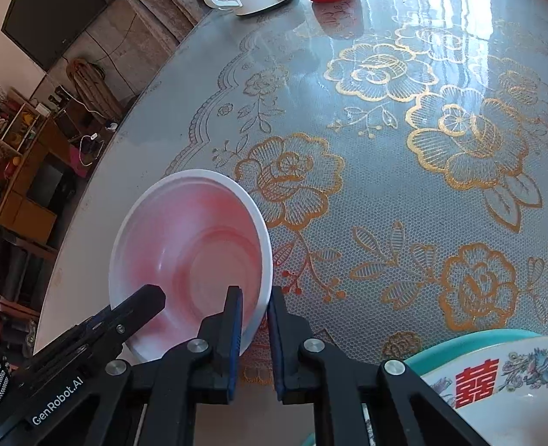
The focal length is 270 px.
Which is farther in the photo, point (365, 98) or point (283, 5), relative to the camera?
point (283, 5)

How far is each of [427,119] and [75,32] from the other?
1717 mm

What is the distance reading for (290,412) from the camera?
0.411ft

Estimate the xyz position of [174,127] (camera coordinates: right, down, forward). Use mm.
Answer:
(-121, -119, 296)

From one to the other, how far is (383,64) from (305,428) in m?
0.30

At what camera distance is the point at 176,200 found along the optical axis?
0.528 feet

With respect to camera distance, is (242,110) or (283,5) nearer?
(242,110)

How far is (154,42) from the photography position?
39.64 inches

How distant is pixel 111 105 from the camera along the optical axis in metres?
1.37

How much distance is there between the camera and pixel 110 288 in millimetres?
146

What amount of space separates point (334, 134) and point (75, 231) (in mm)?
361

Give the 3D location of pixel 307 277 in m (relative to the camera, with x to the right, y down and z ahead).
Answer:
(0.021, 0.033, 0.159)

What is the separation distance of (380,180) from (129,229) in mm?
170

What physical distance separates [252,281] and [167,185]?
7.9cm

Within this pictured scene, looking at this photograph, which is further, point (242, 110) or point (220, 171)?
point (242, 110)

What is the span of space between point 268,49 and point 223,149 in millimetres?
178

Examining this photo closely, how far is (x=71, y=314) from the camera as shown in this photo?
23.5 centimetres

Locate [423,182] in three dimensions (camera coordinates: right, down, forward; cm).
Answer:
(10.0, -2.7, 15.5)

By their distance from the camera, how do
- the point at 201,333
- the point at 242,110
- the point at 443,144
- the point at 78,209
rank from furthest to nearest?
1. the point at 78,209
2. the point at 242,110
3. the point at 443,144
4. the point at 201,333

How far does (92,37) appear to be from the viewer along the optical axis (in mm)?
950

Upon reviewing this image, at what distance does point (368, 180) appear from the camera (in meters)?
0.17

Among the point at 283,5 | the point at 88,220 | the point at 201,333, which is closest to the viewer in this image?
the point at 201,333

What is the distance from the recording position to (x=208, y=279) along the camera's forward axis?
0.18 metres
